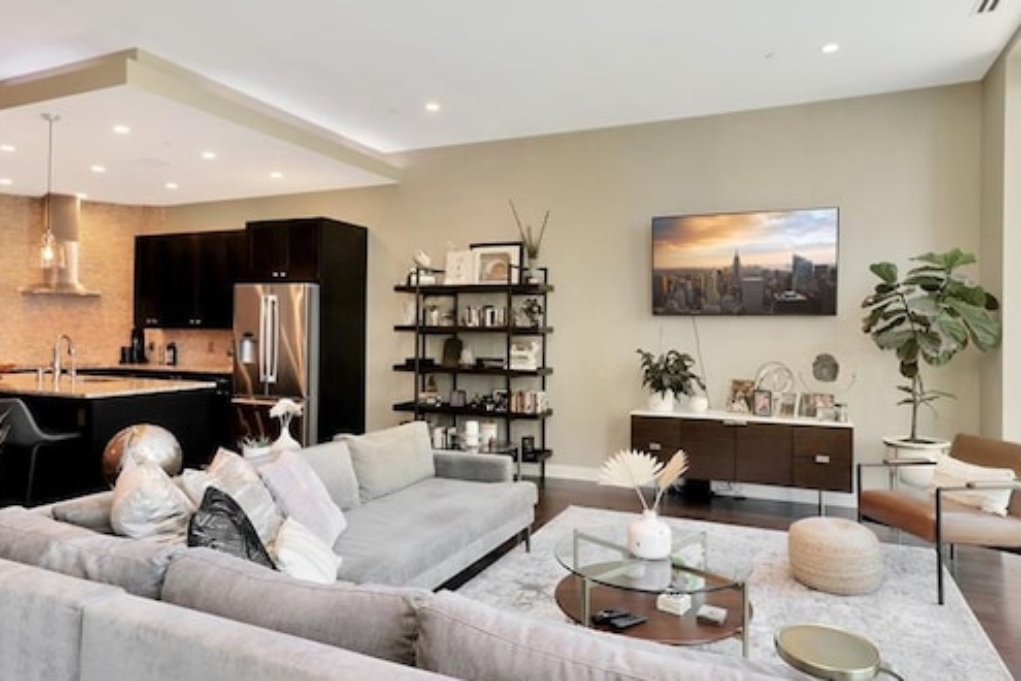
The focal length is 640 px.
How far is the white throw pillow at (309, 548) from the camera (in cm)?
228.5
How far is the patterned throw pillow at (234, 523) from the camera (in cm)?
210.4
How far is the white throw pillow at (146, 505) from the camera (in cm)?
221.9
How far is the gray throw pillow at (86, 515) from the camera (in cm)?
230.7
